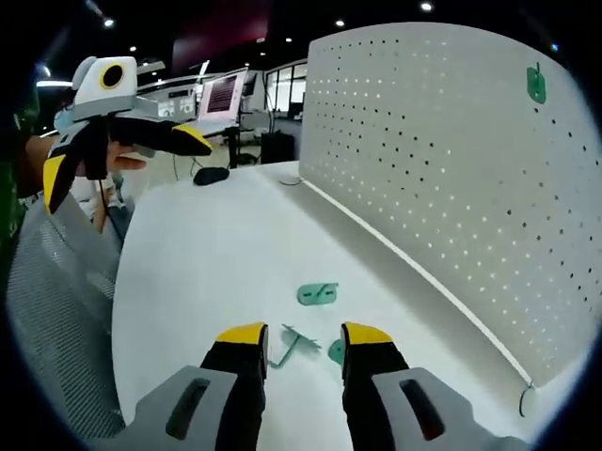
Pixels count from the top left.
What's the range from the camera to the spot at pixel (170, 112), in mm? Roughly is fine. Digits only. 4076
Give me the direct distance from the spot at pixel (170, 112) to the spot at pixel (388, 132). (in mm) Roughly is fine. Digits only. 6552
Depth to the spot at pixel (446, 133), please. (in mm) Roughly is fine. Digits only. 175
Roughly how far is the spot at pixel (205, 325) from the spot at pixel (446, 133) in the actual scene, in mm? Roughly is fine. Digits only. 355
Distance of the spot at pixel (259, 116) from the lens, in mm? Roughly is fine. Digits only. 4221
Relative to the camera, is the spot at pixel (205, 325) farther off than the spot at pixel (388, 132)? no
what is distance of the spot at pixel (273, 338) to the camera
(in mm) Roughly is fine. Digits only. 176
